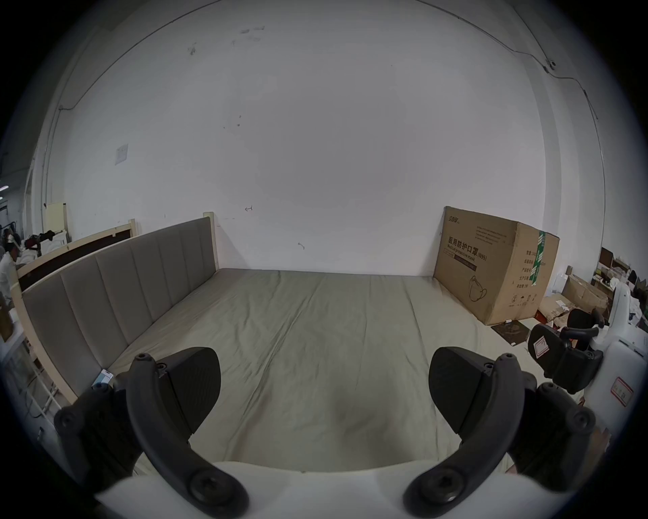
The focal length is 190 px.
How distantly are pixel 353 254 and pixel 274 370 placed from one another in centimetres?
84.6

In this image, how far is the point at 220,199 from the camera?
3.471 ft

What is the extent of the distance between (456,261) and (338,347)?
867mm

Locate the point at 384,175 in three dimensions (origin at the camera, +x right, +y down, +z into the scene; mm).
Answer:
(354, -497, 1020)

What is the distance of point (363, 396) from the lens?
40.7cm

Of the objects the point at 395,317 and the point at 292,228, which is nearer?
the point at 395,317

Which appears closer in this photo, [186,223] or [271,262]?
[186,223]

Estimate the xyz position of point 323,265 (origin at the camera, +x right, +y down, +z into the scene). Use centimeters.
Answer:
(-0.3, 3.1, 119.9)

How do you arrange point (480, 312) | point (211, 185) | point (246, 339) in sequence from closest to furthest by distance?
point (246, 339) → point (480, 312) → point (211, 185)

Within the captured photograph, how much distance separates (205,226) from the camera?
0.991 meters

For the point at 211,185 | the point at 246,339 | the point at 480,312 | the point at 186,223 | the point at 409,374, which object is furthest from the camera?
the point at 211,185

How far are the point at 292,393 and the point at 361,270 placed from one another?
90.3cm

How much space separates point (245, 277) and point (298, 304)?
0.424m

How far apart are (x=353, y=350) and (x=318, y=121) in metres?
1.143

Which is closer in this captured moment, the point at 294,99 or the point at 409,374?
the point at 409,374

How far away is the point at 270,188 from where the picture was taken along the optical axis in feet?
3.439

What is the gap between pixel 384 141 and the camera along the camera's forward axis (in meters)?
0.947

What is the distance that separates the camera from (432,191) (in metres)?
1.040

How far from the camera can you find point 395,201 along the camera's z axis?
1070 millimetres

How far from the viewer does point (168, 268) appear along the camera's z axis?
0.686 m

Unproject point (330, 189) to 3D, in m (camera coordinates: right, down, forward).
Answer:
(0.034, -0.407, 1.054)

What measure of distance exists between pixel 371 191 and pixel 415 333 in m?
0.798

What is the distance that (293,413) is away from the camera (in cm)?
35.5
